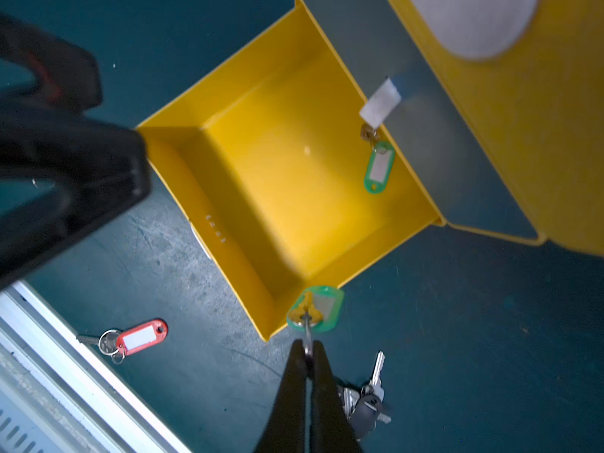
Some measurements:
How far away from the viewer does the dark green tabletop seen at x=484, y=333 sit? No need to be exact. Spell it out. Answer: twenty-seven centimetres
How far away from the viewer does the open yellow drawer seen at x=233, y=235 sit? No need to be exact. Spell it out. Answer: twenty-six centimetres
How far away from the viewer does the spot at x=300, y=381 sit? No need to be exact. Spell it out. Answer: eight centimetres
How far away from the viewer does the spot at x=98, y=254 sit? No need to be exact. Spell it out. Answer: twenty-five centimetres
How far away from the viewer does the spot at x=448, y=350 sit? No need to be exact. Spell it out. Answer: twenty-seven centimetres
